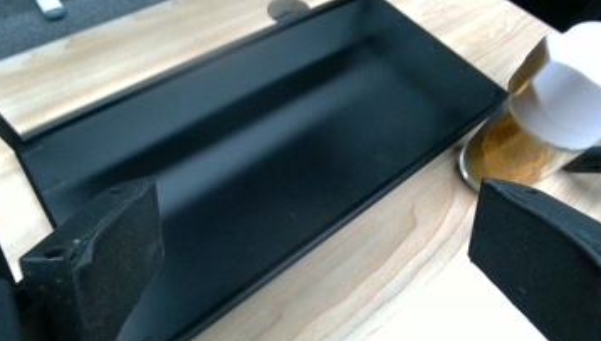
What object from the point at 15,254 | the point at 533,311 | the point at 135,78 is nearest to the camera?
the point at 533,311

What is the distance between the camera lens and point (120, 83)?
12.13 inches

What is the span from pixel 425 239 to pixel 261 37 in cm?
23.1

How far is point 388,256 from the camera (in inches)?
10.21

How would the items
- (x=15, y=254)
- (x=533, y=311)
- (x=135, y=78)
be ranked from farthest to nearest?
(x=135, y=78) > (x=15, y=254) > (x=533, y=311)

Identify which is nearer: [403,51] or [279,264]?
[279,264]

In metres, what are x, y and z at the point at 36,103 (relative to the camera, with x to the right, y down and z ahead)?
(-0.216, -0.055, 0.284)

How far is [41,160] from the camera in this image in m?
0.251

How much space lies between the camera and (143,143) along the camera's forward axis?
0.886ft

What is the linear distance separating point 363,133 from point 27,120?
10.60 inches

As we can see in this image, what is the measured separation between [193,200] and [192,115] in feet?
0.251

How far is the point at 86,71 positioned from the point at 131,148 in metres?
0.103

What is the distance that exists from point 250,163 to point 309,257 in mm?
82

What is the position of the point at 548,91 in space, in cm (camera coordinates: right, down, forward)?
(13.5, -4.3, 20.7)

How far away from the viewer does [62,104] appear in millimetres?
287

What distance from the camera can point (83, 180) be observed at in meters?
0.248

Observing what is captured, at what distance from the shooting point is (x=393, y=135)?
1.010ft

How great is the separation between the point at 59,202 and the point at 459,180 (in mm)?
298

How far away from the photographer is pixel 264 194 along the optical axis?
26.5 cm

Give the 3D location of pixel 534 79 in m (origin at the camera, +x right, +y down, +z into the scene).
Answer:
(0.129, -0.050, 0.209)

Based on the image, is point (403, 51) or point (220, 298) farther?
point (403, 51)

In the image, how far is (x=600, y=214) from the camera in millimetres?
301

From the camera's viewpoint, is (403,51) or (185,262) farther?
(403,51)
